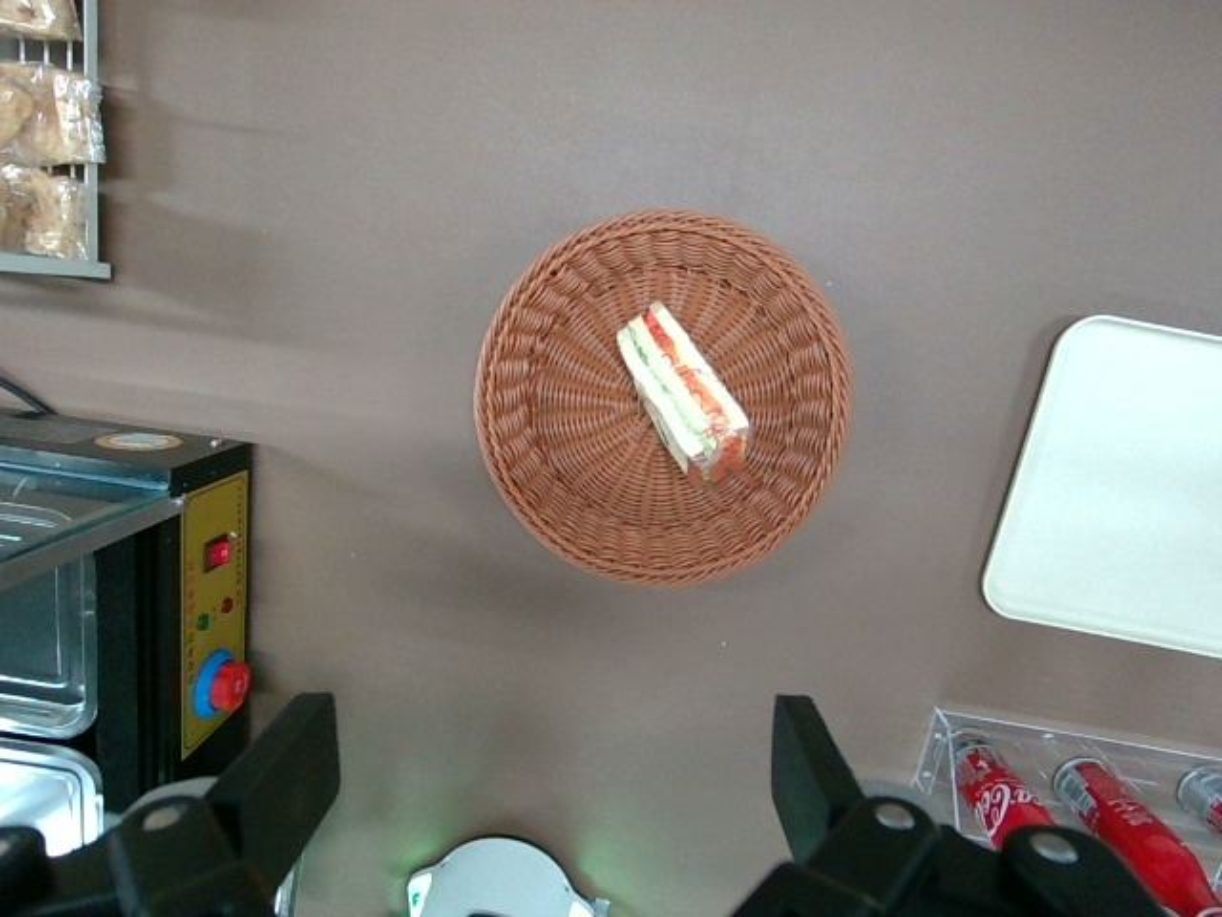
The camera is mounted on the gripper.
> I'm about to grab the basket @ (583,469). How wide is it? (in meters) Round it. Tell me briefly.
The basket @ (583,469) has a width of 0.29 m.
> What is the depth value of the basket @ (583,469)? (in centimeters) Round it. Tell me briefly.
The depth of the basket @ (583,469) is 63 cm.
